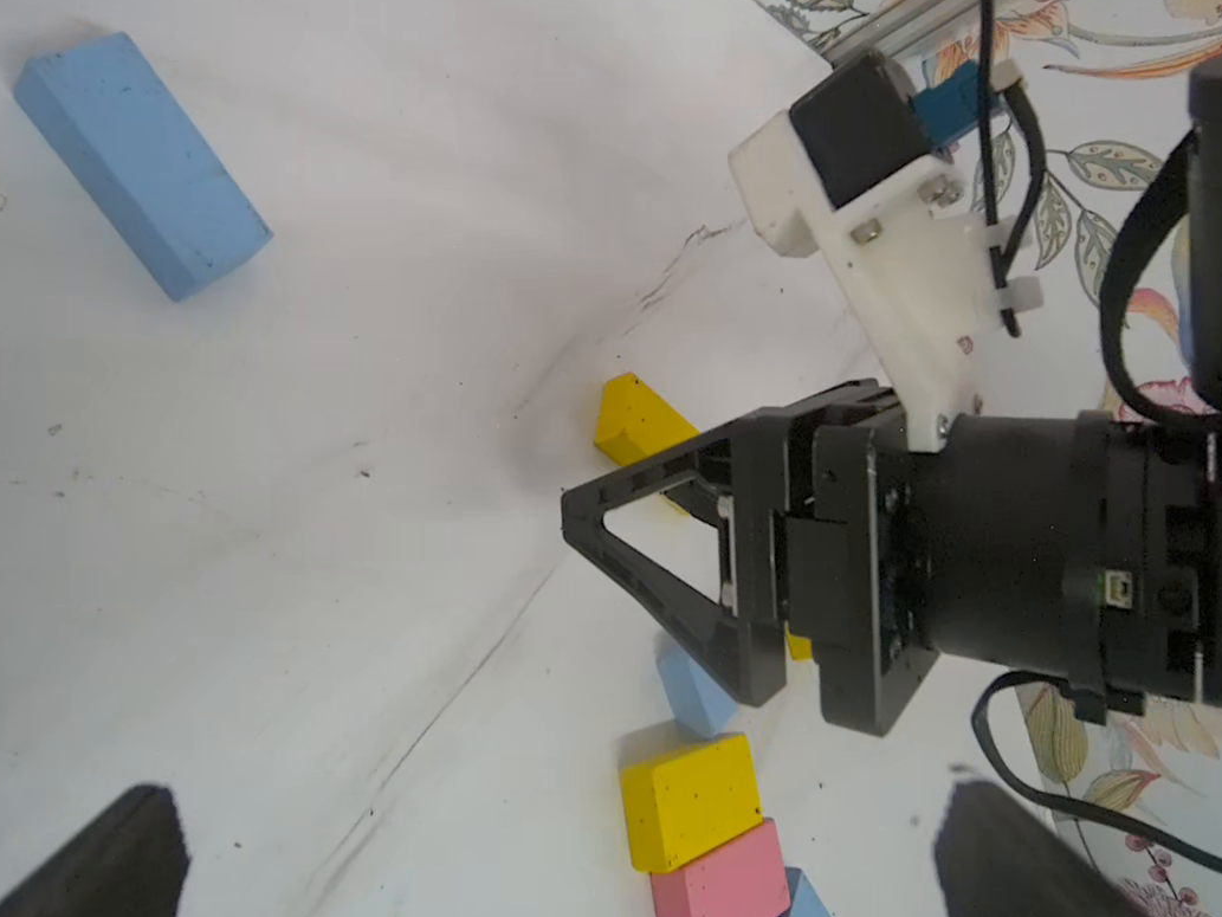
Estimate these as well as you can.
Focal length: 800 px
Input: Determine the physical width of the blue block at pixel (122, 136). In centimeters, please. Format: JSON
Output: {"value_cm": 3.0}
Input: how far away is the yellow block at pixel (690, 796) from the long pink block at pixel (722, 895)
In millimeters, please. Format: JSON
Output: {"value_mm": 32}
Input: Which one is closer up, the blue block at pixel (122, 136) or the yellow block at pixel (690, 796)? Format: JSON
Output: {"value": "blue block"}
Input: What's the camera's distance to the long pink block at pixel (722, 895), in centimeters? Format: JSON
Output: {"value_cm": 26.9}
